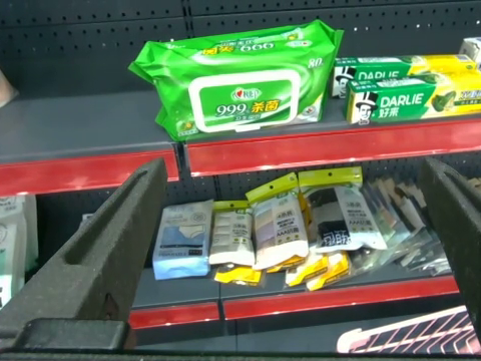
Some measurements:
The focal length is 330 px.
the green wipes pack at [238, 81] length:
17.8 cm
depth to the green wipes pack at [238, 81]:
32.3 cm
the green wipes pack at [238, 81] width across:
10.1 cm
